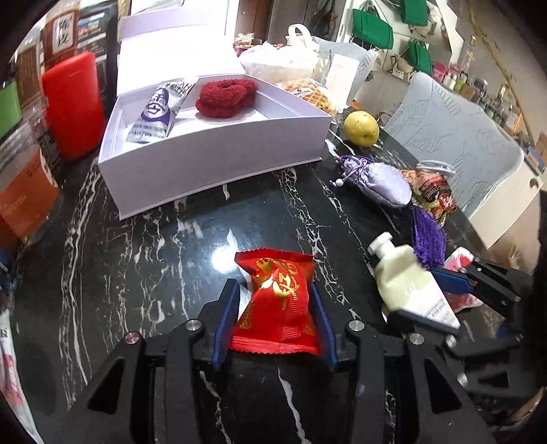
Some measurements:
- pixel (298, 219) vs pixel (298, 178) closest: pixel (298, 219)
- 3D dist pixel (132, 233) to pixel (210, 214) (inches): 3
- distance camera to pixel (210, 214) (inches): 6
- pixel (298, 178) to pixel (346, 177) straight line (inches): 2
